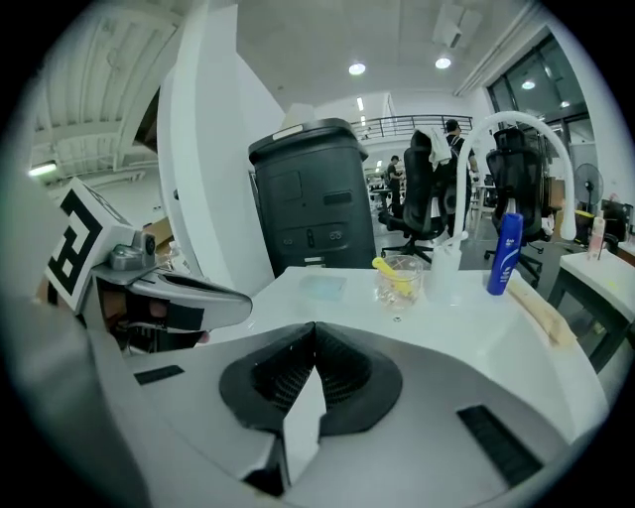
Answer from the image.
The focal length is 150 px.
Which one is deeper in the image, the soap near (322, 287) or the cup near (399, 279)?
the soap
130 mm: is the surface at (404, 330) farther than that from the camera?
yes
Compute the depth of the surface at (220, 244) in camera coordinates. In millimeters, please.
473 mm
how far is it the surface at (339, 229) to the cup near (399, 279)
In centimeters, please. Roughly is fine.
40 cm
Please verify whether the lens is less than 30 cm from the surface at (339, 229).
no
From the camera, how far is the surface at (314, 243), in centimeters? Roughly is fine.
68 cm
